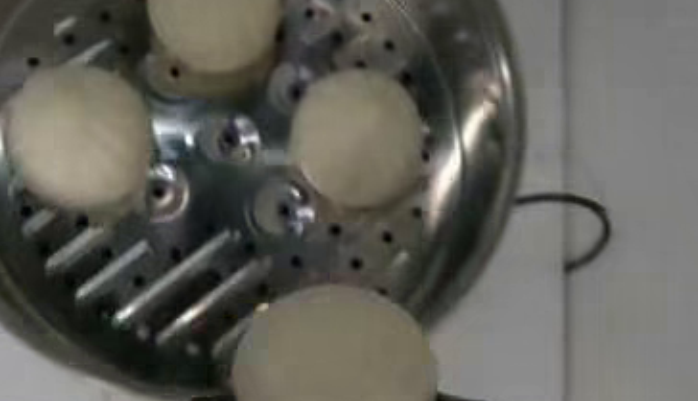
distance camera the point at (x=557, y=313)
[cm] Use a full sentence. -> The point at (x=557, y=313) appears at a camera distance of 54.0 centimeters.
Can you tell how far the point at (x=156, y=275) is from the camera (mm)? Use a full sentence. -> In camera coordinates, the point at (x=156, y=275) has a depth of 338 millimeters.
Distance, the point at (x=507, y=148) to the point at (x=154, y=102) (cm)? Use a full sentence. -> distance from the point at (x=507, y=148) to the point at (x=154, y=102) is roughly 19.9 centimeters
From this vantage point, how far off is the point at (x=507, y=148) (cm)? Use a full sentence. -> The point at (x=507, y=148) has a depth from the camera of 32.1 centimeters.
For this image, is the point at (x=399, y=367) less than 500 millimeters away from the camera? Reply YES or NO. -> YES
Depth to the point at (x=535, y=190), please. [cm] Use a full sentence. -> From the lens, the point at (x=535, y=190) is about 56.8 centimeters away.
